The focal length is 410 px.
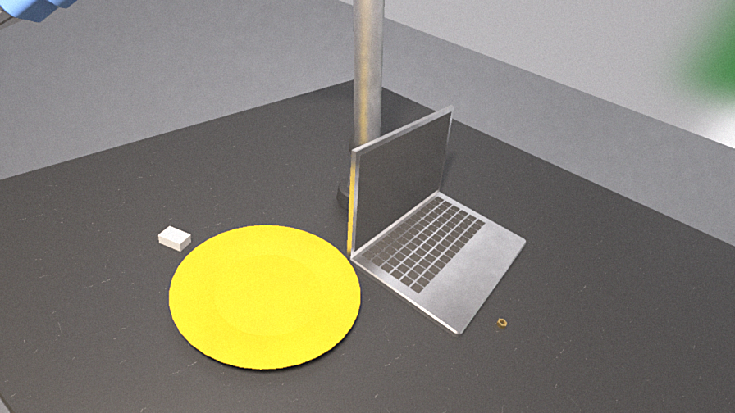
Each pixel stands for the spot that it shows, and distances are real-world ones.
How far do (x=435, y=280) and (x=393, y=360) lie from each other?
0.163m

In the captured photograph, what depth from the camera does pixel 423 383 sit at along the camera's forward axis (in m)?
0.522

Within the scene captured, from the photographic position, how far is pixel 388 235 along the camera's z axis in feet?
2.373

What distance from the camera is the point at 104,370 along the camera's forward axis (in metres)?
0.456

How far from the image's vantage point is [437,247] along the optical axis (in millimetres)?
724

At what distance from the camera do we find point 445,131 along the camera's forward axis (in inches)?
30.94

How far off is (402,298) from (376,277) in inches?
2.04

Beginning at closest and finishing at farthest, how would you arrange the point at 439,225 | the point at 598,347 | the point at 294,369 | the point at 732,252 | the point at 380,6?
1. the point at 294,369
2. the point at 380,6
3. the point at 598,347
4. the point at 439,225
5. the point at 732,252

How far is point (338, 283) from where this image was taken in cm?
61.2

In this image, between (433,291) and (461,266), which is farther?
(461,266)

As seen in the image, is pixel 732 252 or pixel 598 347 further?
pixel 732 252

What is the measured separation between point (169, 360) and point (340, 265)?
26.2 centimetres

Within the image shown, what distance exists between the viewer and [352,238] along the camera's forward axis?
638 mm

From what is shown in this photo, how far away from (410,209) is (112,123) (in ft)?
6.152

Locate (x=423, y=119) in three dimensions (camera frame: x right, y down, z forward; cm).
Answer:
(9.5, -14.8, 70.0)

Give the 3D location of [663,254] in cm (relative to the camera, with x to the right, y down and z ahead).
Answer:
(62.9, 10.2, 87.6)

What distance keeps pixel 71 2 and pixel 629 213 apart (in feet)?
3.757

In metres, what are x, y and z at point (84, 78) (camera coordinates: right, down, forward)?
(-1.609, -0.729, 2.340)

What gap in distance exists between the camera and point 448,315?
603 mm

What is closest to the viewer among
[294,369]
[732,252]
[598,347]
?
[294,369]

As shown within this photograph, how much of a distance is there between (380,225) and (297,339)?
0.249m

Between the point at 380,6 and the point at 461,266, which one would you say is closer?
the point at 380,6

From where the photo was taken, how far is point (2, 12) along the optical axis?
505 millimetres
